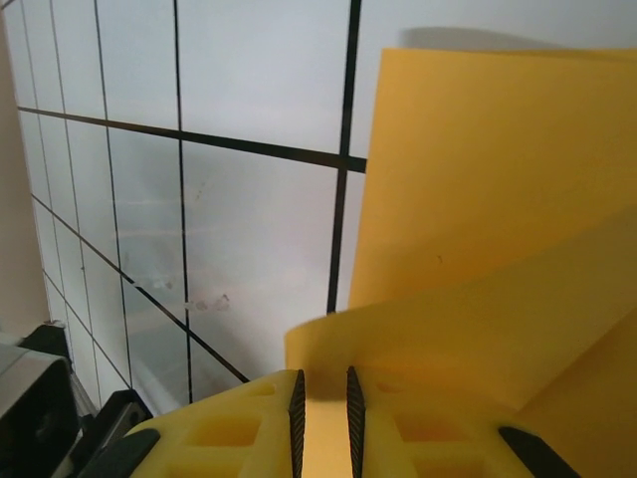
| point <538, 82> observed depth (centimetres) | 7 |
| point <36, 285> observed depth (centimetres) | 54 |
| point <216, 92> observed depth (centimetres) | 15 |
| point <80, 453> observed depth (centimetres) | 16 |
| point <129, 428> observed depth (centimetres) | 17 |
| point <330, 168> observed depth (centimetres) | 11 |
